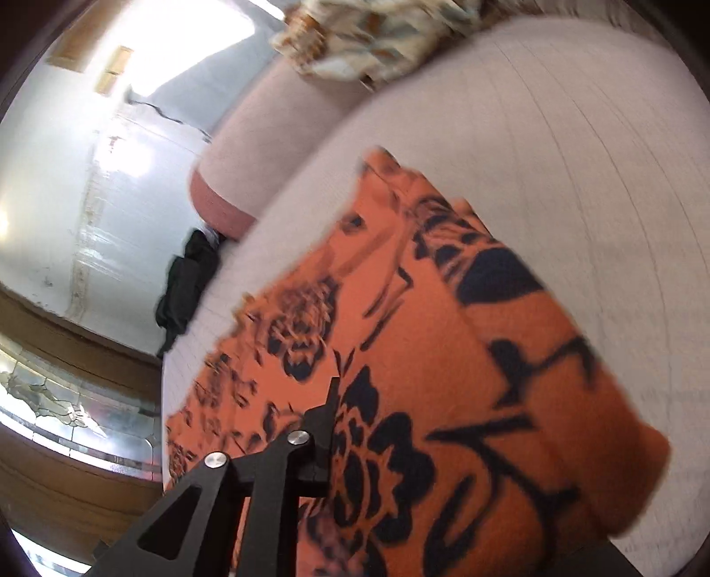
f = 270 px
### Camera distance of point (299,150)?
458 millimeters.

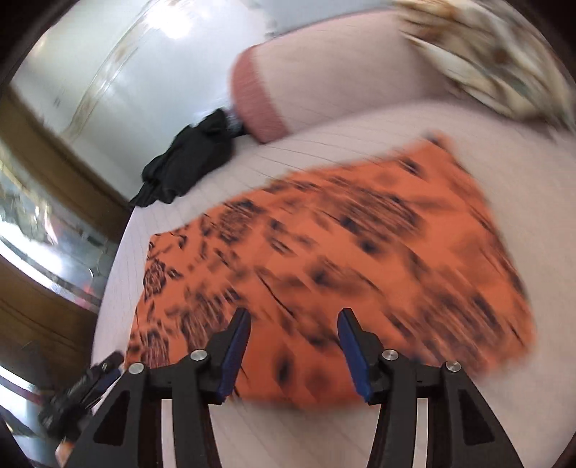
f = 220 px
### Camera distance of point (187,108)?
600 millimeters.

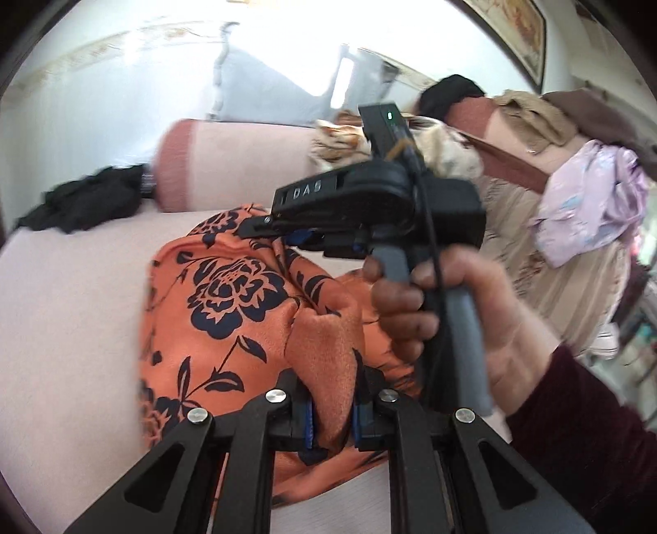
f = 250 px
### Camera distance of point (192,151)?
498 millimeters.

